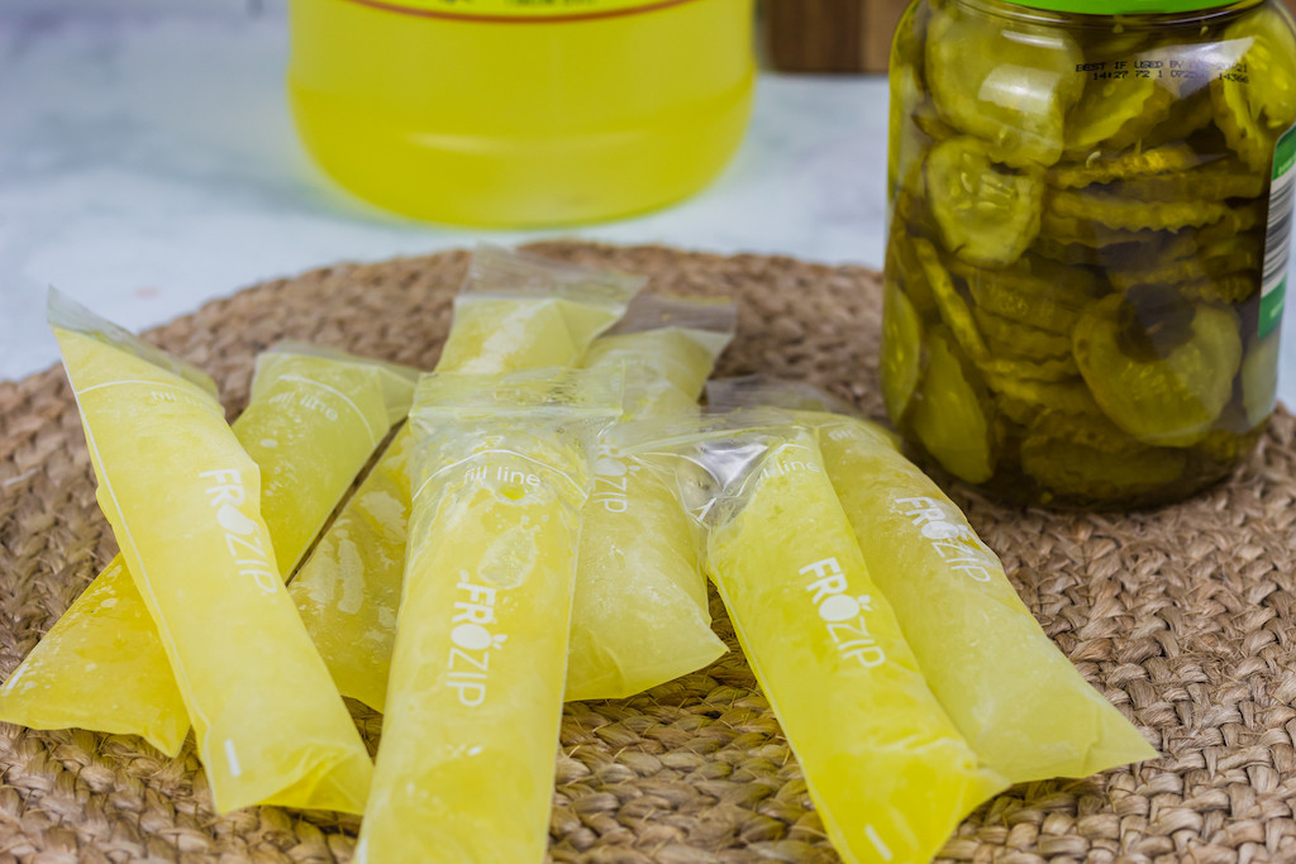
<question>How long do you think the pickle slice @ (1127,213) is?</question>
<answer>About 4.3 cm, I think.</answer>
